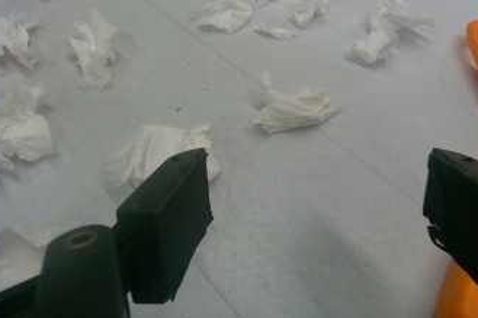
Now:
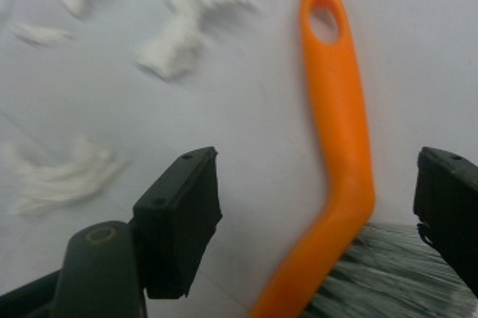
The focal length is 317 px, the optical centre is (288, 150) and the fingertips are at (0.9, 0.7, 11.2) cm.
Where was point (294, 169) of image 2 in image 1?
out of view
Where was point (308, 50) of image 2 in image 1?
out of view
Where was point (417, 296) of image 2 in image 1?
out of view
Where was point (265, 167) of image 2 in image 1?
[454, 129]
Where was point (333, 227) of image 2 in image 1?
out of view
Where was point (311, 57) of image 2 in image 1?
out of view
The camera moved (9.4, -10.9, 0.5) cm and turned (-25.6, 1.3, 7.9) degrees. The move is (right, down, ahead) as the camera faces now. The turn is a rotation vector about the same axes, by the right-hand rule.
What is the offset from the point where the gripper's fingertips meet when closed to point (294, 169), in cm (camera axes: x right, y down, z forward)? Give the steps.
Match in image 1: out of view, so can't triangulate
Estimated depth ~ 15.1 cm
Right of the camera = (x - centre x) * depth / focal length = (294 - 288) * 15.1 / 317 = 0.3 cm
Down from the camera = (y - centre y) * depth / focal length = (169 - 150) * 15.1 / 317 = 0.9 cm
From the fingertips = (right, down, depth) - fingertips = (0.3, 0.9, 15.1) - (0.9, 0.7, 11.2) = (-0.6, 0.2, 3.9) cm
Between the fingers? no
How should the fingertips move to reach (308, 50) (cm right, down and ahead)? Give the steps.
Match in image 1: out of view, so can't triangulate
Estimated depth ~ 15.3 cm
Right of the camera = (x - centre x) * depth / focal length = (308 - 288) * 15.3 / 317 = 1.0 cm
Down from the camera = (y - centre y) * depth / focal length = (50 - 150) * 15.3 / 317 = -4.8 cm
From the fingertips = (right, down, depth) - fingertips = (1.0, -4.8, 15.3) - (0.9, 0.7, 11.2) = (0.1, -5.5, 4.1) cm
Between the fingers? no
